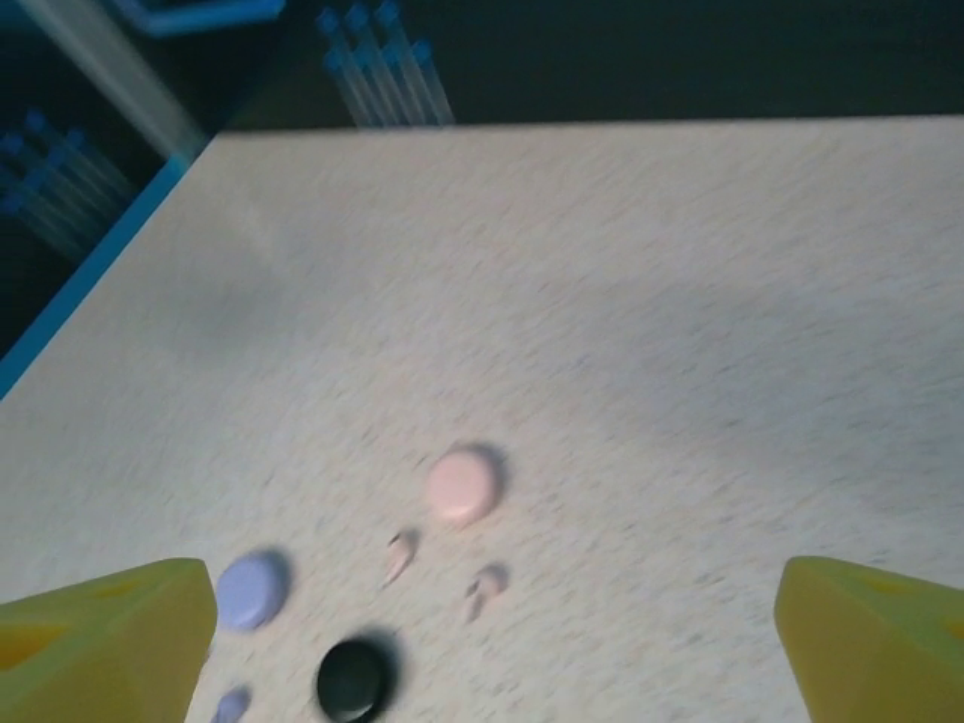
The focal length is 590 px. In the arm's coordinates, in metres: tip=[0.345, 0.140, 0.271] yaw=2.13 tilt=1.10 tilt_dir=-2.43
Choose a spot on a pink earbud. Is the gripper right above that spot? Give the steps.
Pink earbud: at (399, 555)
Going straight down, the gripper lands at: (646, 722)
Gap right in the image ≈ -0.138 m
Gap up in the image ≈ 0.096 m
Image right, in the arm's axes = (cos(yaw), sin(yaw)) = (cos(2.13), sin(2.13)) = (-0.531, 0.848)
Image up, in the arm's axes = (-sin(yaw), cos(yaw)) = (-0.848, -0.531)
Move = gap right × image right + gap up × image up = -0.138 × (-0.531, 0.848) + 0.096 × (-0.848, -0.531) = (-0.008, -0.168) m
Goal = tip + move = (0.345, 0.140) + (-0.008, -0.168) = (0.337, -0.028) m
Distance to move = √((-0.008)² + (-0.168)²) = 0.168 m
Lined up (within 0.02 m)? 0.168 ≥ 0.02, so no
